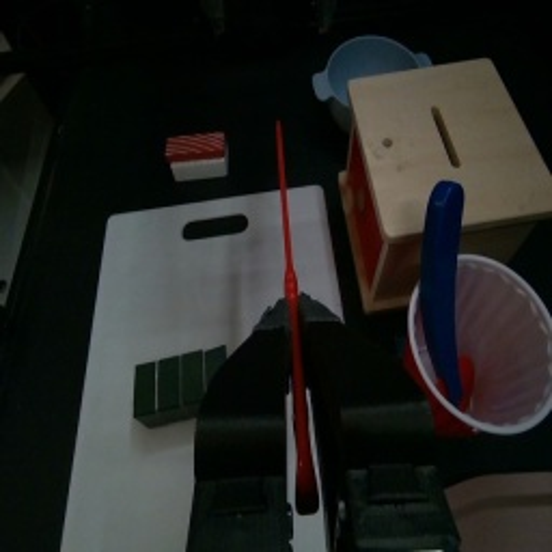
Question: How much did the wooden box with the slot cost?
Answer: Can't tell from the photo

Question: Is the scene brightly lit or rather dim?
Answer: Rather dim

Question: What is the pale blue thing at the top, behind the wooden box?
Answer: A bowl with small handles

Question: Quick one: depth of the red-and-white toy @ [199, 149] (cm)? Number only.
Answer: 41.7

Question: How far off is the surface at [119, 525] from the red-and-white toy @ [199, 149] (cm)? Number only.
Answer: 30.9

